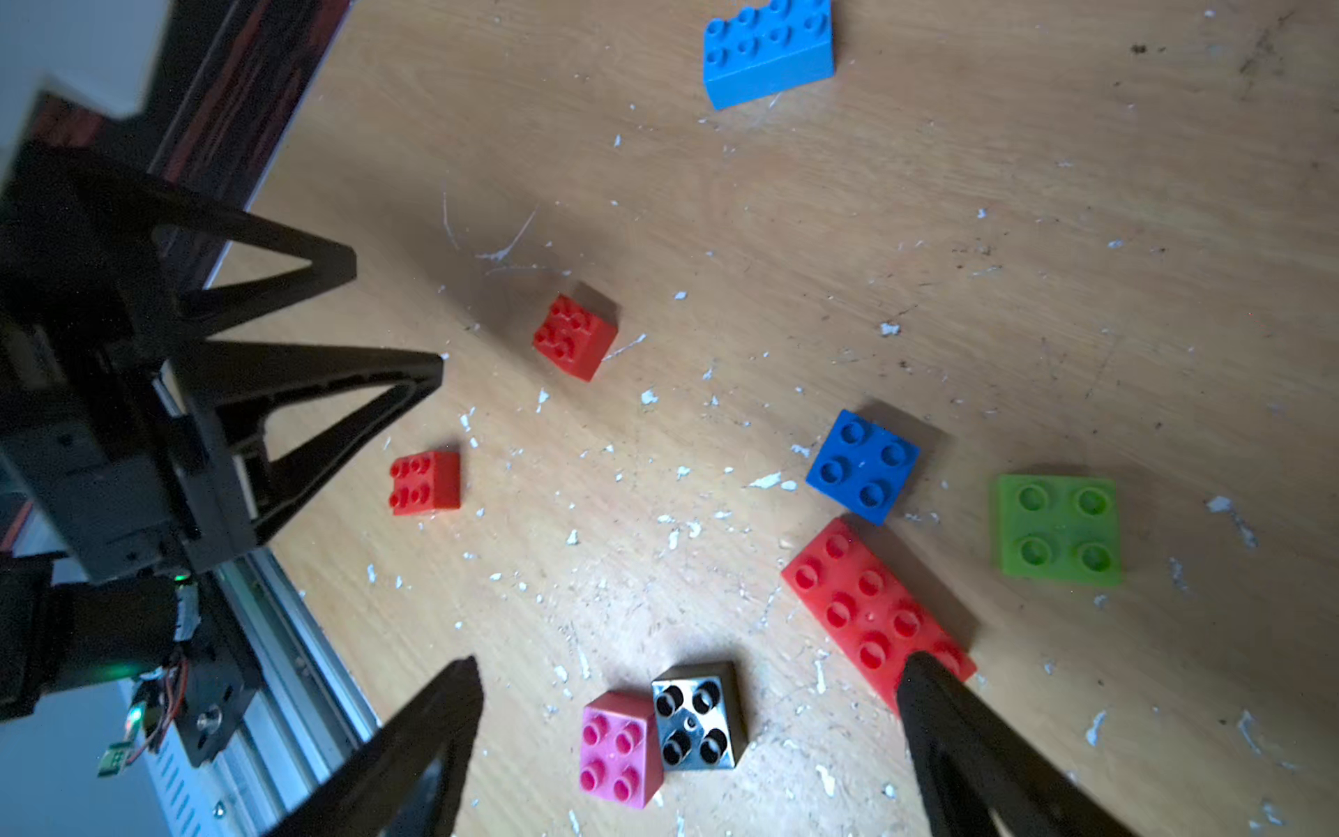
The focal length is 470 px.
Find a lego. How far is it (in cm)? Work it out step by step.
Pixel: (858, 600)
Edges: (843, 651), (908, 592)
Size in pixels = √((908 - 843)² + (651 - 592)²) = 88 px
True size ≈ 3.1 cm
Distance = focal length × true size / size in pixels = 470 × 3.1 / 88 = 16.6 cm
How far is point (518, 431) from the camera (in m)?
0.272
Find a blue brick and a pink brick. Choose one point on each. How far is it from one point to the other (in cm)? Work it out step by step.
Blue brick: pixel (769, 50), depth ≈ 23.0 cm
Pink brick: pixel (621, 757), depth ≈ 19.5 cm
Difference in the image plane ≈ 30.7 cm
Depth difference = 23.0 - 19.5 = 3.5 cm
Straight-line distance = √(difference in the image plane² + depth difference²) = √(30.7² + 3.5²) = 30.9 cm
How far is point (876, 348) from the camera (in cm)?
20.4
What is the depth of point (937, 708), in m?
0.082
